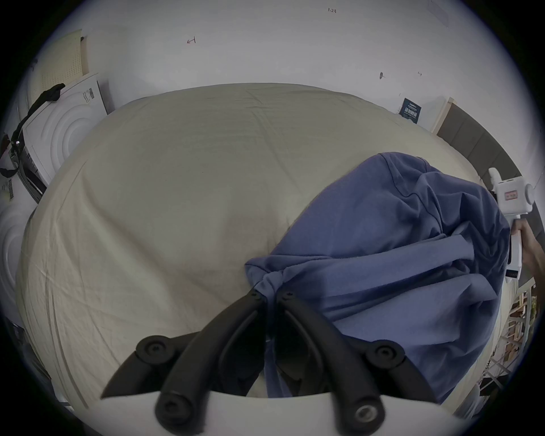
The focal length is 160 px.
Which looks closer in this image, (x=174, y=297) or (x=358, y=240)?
(x=174, y=297)

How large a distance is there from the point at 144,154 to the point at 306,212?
0.256 meters

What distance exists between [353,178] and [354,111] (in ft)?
1.250

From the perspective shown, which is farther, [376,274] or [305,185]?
[305,185]

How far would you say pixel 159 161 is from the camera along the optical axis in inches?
6.94

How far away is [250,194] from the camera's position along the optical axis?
0.499 ft

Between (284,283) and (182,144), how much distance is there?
0.761 feet

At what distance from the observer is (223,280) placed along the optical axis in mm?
107

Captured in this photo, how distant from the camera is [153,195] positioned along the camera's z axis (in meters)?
0.144

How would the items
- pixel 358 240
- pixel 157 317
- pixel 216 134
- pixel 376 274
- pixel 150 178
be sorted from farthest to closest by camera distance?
pixel 216 134, pixel 150 178, pixel 358 240, pixel 376 274, pixel 157 317

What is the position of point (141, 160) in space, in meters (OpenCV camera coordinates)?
(-0.198, -0.088, 0.179)

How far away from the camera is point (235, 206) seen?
0.143 m

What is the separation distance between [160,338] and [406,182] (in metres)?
0.307

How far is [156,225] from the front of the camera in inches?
4.92

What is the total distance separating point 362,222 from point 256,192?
0.357ft

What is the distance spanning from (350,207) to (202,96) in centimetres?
52.4

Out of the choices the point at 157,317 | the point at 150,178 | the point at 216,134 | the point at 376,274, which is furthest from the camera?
the point at 216,134

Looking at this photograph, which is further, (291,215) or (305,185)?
(305,185)

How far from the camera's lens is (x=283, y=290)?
0.316ft

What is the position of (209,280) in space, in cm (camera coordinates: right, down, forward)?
(-4.6, 4.5, 10.6)

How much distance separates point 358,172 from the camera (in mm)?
171

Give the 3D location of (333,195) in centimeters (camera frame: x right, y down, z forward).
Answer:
(5.9, -2.3, 15.0)

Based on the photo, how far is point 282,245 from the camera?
0.124m
